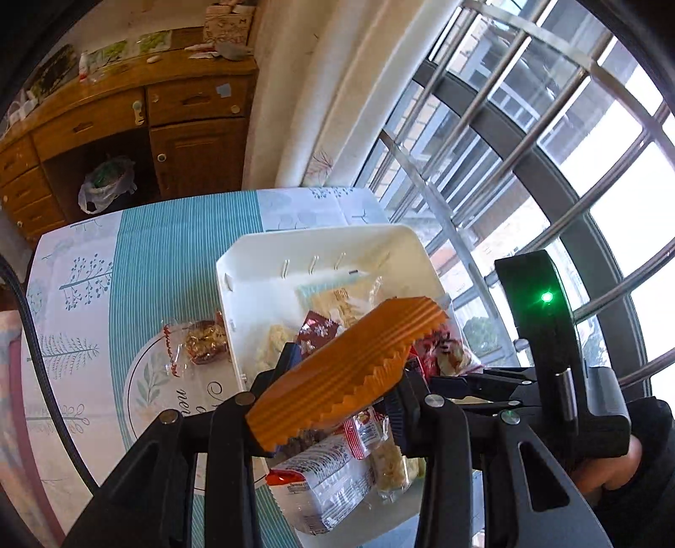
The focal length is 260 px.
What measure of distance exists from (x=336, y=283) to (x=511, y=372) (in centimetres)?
24.9

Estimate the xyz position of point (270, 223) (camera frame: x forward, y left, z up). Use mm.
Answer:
(375, 99, 94)

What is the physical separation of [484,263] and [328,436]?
1.171 feet

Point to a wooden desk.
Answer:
[127, 118]

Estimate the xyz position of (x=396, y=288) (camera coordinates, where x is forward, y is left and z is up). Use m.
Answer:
(0.367, -0.086, -0.004)

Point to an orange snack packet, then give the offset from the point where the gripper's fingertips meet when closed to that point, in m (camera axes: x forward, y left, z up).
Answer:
[350, 363], offset (-0.049, -0.005, 0.010)

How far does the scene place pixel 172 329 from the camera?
0.263 meters

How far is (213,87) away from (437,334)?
0.854m

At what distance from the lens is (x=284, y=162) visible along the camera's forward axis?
38.5cm

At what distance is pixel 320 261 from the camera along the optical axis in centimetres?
34.0

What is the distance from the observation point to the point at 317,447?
189 mm

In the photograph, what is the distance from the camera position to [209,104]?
23.38 inches

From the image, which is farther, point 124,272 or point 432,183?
point 432,183

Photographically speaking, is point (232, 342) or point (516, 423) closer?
point (516, 423)

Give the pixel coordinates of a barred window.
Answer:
(527, 127)

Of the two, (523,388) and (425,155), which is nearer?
(523,388)

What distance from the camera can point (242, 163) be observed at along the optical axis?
0.859m

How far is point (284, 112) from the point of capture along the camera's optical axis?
32.9cm

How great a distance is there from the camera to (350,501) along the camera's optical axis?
0.157 metres

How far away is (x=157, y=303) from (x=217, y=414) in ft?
0.889
